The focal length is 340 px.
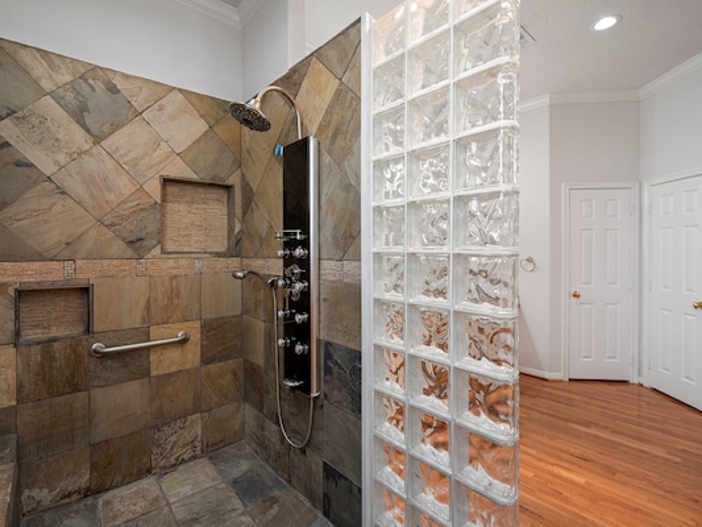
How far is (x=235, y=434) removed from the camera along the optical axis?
2260mm

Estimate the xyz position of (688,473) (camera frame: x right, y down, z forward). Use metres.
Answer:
(2.00, 1.25, 2.17)

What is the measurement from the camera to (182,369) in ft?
6.69

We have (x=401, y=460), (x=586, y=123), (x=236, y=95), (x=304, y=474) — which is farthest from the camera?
(x=586, y=123)

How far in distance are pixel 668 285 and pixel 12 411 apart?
4893 millimetres

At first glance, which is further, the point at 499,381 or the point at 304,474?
the point at 304,474

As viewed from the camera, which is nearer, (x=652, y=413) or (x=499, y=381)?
(x=499, y=381)

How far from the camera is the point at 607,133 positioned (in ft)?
12.0

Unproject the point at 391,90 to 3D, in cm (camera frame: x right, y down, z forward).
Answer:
(16, -69, 136)

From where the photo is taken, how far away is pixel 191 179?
2.04 m

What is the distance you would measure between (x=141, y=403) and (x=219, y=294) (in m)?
0.74

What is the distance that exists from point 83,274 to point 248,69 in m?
1.61

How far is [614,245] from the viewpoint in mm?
3676

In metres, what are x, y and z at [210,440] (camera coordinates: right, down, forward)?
(-0.91, 1.13, 2.15)

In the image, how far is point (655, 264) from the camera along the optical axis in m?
3.47

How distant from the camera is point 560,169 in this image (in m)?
3.72

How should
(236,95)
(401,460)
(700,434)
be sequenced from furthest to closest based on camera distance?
(700,434), (236,95), (401,460)

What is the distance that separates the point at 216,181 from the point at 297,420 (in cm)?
152

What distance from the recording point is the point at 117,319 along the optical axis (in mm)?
1805

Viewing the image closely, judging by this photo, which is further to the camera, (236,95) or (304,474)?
(236,95)

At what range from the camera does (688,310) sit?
315cm

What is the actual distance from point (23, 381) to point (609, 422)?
3852 mm

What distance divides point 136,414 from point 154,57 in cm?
206
